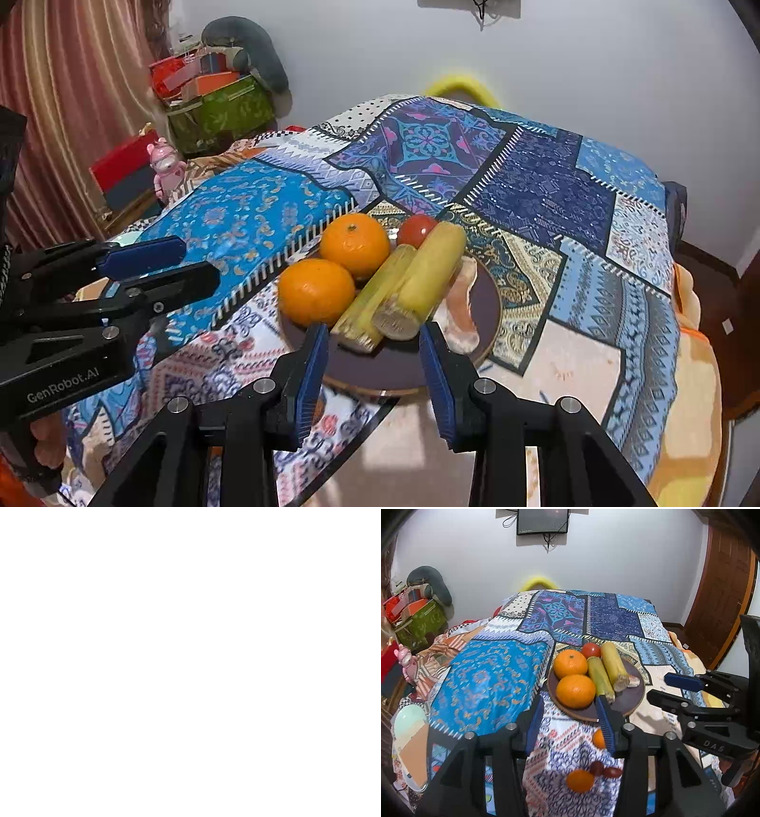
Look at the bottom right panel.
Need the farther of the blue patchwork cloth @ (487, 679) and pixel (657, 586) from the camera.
Between the blue patchwork cloth @ (487, 679) and pixel (657, 586), the greater distance from the camera belongs to pixel (657, 586).
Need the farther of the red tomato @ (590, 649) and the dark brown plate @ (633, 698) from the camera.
Between the red tomato @ (590, 649) and the dark brown plate @ (633, 698), the greater distance from the camera belongs to the red tomato.
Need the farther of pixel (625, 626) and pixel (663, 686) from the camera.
Between pixel (625, 626) and pixel (663, 686), the greater distance from the camera belongs to pixel (625, 626).
